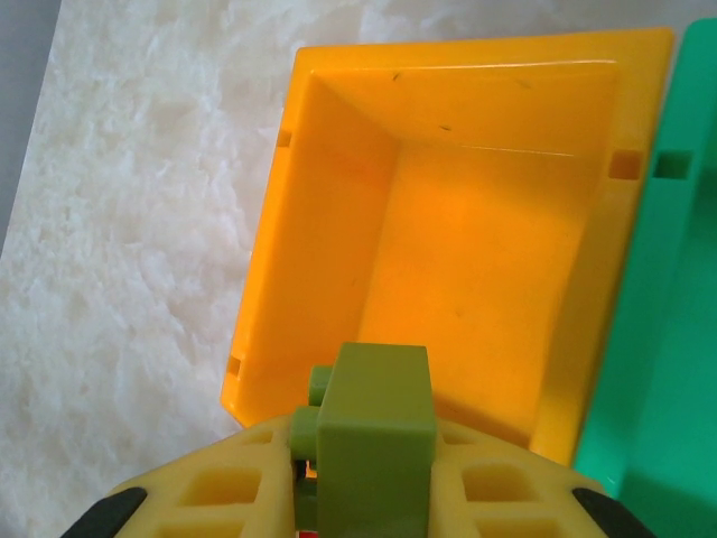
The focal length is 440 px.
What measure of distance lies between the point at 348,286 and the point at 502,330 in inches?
2.89

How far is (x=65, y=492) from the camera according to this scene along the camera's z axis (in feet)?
1.196

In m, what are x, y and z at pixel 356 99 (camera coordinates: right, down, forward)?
(-0.001, -0.068, 0.170)

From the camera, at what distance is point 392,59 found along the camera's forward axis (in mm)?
144

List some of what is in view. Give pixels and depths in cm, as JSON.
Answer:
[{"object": "lime brick", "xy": [374, 432], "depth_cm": 7.0}, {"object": "green bin", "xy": [672, 336], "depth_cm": 16.2}]

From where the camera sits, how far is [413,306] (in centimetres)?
21.6

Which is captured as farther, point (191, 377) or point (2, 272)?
point (2, 272)

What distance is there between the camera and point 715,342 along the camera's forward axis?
6.13 inches

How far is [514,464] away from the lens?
6.9 cm

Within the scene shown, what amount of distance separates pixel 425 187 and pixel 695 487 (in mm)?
159

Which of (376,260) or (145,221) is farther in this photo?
(145,221)

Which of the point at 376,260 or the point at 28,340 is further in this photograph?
the point at 28,340

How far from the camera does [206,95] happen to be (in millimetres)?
309

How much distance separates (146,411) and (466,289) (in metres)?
0.253

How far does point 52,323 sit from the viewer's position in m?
0.395

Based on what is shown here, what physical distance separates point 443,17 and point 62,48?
0.396 meters

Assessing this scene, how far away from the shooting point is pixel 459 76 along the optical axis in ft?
0.446

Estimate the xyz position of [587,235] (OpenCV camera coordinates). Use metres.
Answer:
(0.059, -0.010, 0.112)
